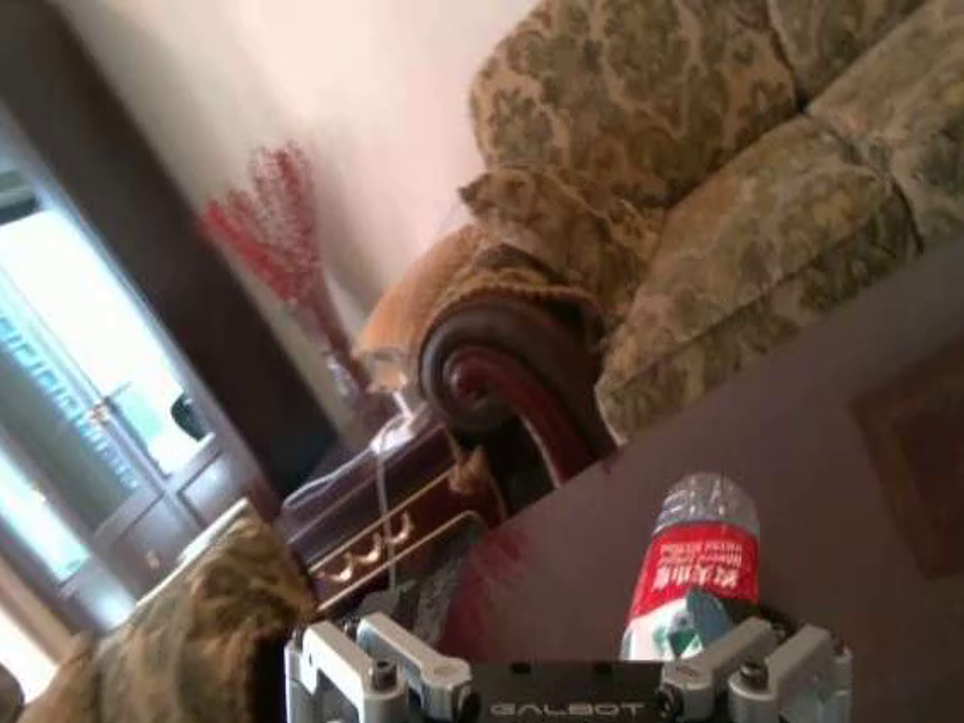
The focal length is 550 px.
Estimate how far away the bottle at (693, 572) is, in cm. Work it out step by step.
Real span ≈ 6.9 cm
Edge pixels: (645, 560), (757, 588)
Apparent span = √((757 − 645)² + (588 − 560)²) = 115 px
Depth = focal length × real span / apparent span = 550 × 6.9 / 115 = 33.0 cm
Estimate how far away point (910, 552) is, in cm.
30.3
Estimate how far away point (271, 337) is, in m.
2.25
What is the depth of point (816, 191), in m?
0.88
